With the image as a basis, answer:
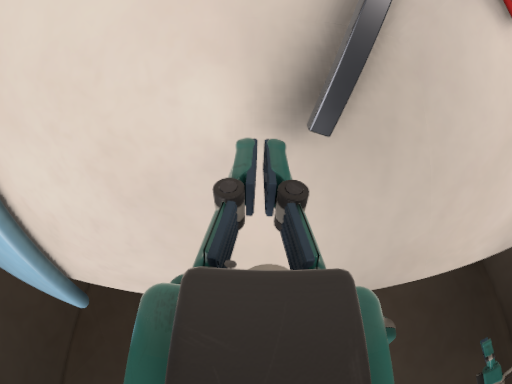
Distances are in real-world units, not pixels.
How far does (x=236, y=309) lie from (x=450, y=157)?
0.912 ft

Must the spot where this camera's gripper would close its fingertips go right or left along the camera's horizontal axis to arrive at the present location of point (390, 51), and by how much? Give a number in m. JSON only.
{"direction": "right", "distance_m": 0.099}

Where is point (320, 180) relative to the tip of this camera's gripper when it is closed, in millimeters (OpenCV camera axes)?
(61, 4, 78)

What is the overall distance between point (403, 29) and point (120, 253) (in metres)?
0.468

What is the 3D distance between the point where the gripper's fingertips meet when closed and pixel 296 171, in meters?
0.079

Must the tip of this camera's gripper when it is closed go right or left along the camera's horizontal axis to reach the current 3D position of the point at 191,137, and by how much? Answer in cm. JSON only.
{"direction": "left", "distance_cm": 5.8}

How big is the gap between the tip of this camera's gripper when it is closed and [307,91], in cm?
7.3

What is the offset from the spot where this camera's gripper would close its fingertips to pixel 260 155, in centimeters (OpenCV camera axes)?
(0.1, -1.7, 5.9)

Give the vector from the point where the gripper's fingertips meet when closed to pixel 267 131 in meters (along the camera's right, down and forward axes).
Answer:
(0.007, -0.034, 0.043)

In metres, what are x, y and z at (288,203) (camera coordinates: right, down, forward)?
(0.014, 0.005, 0.097)

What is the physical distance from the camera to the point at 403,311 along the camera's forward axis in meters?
1.869

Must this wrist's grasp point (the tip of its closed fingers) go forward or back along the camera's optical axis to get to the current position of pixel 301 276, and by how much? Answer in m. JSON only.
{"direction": "back", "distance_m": 0.100}

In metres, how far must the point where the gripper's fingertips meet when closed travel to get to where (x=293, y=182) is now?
0.036

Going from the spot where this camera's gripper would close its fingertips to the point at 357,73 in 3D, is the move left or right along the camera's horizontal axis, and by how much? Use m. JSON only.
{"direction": "right", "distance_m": 0.061}

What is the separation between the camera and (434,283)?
2007mm

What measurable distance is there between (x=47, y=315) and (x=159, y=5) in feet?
10.347

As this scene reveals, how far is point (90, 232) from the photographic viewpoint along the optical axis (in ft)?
0.954

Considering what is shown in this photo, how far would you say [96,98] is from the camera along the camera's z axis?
150 millimetres

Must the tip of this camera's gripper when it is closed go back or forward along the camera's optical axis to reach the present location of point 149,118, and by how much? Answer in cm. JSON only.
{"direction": "forward", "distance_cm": 3.3}

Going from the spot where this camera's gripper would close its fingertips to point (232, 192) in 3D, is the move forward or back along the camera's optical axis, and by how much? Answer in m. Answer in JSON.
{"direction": "back", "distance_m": 0.036}
